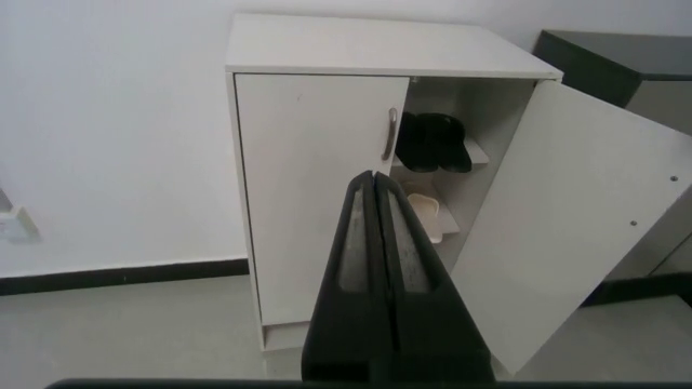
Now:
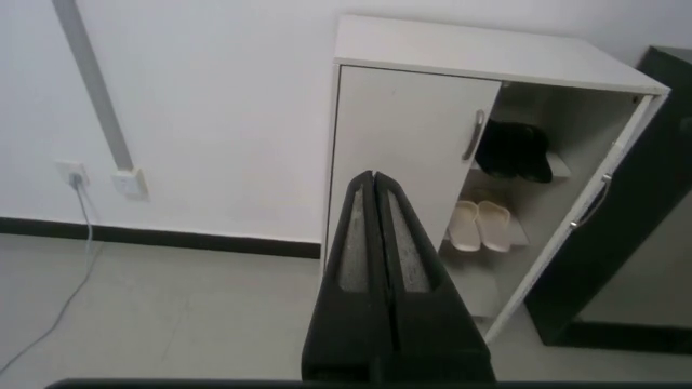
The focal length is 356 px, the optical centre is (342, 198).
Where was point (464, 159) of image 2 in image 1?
[384, 159]
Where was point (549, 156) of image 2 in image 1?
[467, 144]
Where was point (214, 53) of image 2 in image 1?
[92, 65]
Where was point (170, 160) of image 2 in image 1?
[60, 192]
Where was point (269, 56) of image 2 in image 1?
[161, 65]
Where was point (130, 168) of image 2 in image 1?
[8, 208]
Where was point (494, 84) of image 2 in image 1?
[403, 80]
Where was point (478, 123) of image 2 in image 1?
[392, 121]
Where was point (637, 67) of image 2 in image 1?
[533, 52]
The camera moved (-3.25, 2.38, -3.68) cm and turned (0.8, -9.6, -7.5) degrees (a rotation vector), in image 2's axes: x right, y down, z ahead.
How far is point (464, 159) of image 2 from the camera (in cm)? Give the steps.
Same point in image 1: (384, 159)
Lens distortion: small
Without the rotation = (384, 159) rotated by (-0.8, 9.6, 7.5) degrees = (451, 173)
Parallax in y = 173 - 159 = 14 px
Pixels from centre = 173 - 198 = -25 px
Depth = (focal length · move down - pixels from centre · move ahead) / parallax = (356 · 2.38 - (-25) · (-3.68)) / 14 = (847.28 - 92) / 14 = 755.28 / 14 = 53.9 cm
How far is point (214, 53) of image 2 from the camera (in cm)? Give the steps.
Same point in image 1: (92, 65)
Lens distortion: small
Without the rotation = (92, 65) rotated by (-0.8, 9.6, 7.5) degrees = (190, 57)
Parallax in x = 190 - 214 = -24 px
Pixels from centre = 190 - 342 = -152 px
Depth = (focal length · move right - pixels from centre · move ahead) / parallax = (356 · (-3.25) - (-152) · (-3.68)) / (-24) = (-1157 - 559.36) / (-24) = -1716.36 / (-24) = 71.5 cm
